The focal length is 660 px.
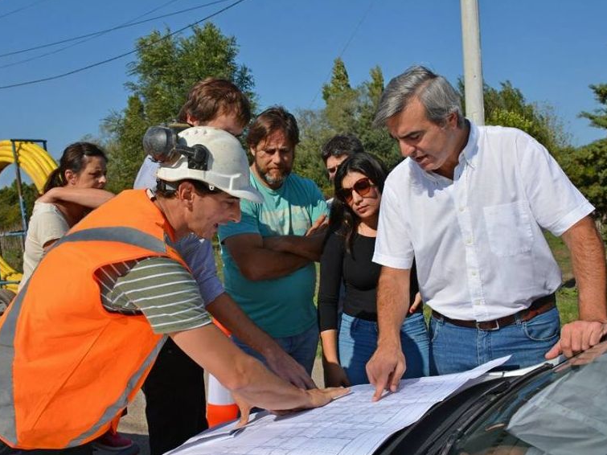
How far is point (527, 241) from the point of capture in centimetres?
253

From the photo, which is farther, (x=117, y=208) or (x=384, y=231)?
(x=384, y=231)

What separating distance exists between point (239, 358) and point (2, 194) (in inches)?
1281

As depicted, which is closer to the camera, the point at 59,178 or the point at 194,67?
the point at 59,178

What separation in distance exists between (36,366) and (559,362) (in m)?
1.59

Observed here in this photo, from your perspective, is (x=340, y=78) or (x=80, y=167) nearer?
(x=80, y=167)

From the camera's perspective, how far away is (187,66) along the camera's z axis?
26.8 metres

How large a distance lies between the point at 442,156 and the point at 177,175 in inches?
42.6

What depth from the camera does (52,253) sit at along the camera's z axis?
186 cm

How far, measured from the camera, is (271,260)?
3351 millimetres

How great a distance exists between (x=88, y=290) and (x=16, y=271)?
40.2ft

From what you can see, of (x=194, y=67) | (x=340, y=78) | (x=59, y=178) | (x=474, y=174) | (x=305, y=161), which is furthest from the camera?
(x=340, y=78)

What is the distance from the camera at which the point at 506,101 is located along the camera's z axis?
32.9m

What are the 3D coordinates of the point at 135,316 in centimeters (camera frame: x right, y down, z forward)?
(-46, 24, 181)

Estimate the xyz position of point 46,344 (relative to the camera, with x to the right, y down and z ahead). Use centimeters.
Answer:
(-70, 32, 180)

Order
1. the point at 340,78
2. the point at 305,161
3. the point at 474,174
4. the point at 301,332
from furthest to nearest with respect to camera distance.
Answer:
the point at 340,78 → the point at 305,161 → the point at 301,332 → the point at 474,174

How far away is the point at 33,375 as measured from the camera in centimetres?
181

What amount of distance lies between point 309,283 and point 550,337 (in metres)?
1.34

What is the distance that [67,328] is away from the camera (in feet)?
5.84

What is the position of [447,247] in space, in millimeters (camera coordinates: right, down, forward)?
(574, 82, 2641)

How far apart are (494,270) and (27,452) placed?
5.71 feet

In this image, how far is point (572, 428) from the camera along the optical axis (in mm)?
1618

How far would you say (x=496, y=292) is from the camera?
2.59 m
